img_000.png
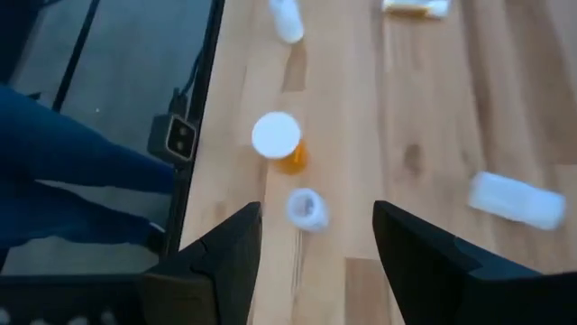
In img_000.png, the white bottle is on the right.
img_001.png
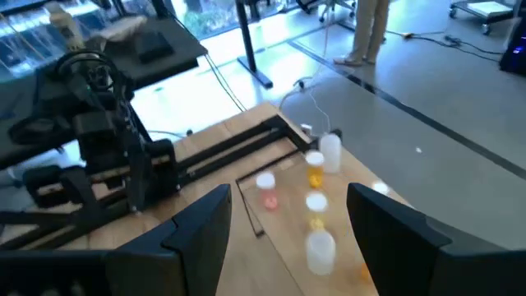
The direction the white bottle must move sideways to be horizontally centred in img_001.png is right.
